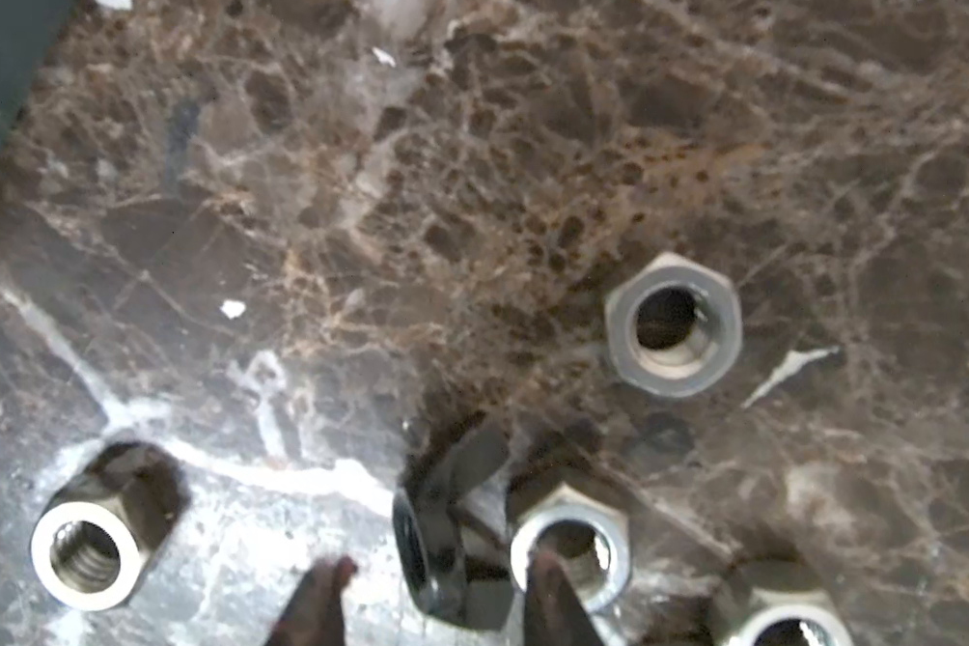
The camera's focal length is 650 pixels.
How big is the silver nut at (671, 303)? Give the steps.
Physical span ≈ 2.3 cm
Endpoints: (666, 253), (682, 397)
Span in pixels = √((682 - 666)² + (397 - 253)²) = 145 px
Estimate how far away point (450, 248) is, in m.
0.118
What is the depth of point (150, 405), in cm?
12.7
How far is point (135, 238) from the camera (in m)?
0.122
